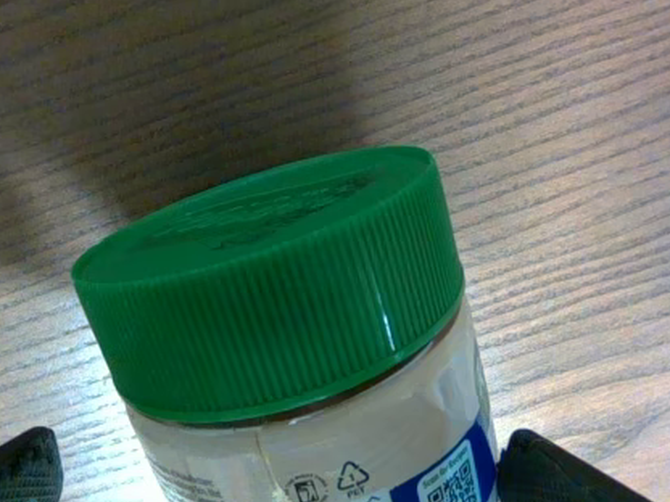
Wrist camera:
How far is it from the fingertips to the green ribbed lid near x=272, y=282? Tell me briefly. From the fingertips, the distance to the green ribbed lid near x=272, y=282 comes to 4.3 centimeters.
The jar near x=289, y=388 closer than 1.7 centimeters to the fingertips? No.
